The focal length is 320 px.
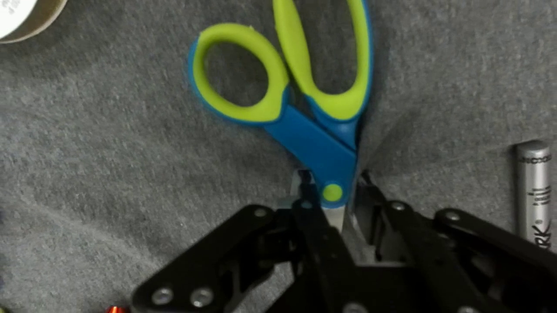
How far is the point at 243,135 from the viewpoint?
184mm

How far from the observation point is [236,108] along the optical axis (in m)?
0.163

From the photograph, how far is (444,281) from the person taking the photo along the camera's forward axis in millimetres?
79

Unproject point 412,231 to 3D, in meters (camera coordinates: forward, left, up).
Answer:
(0.103, -0.043, -0.024)

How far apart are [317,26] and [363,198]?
3.51 inches

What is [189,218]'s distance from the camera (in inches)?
8.07

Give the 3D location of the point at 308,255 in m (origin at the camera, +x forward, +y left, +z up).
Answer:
(0.093, -0.009, -0.029)

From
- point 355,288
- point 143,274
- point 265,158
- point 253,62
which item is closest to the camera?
point 355,288

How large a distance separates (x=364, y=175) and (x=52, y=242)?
20.8cm

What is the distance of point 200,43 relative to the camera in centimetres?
15.1

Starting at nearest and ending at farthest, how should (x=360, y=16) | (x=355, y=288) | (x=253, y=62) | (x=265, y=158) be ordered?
(x=355, y=288) → (x=360, y=16) → (x=253, y=62) → (x=265, y=158)

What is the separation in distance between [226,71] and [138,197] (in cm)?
9.7

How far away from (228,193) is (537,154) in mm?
181

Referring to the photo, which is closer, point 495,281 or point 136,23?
point 495,281

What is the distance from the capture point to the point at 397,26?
16.1cm

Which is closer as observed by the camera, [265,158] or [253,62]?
[253,62]

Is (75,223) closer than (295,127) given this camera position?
No

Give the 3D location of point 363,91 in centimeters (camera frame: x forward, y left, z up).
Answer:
(15.3, -4.1, 3.2)

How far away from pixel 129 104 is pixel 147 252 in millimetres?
101

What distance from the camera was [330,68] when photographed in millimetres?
168

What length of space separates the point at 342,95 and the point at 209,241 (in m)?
0.093

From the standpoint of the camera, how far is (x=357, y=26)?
15.0 centimetres

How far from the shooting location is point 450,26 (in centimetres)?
16.1
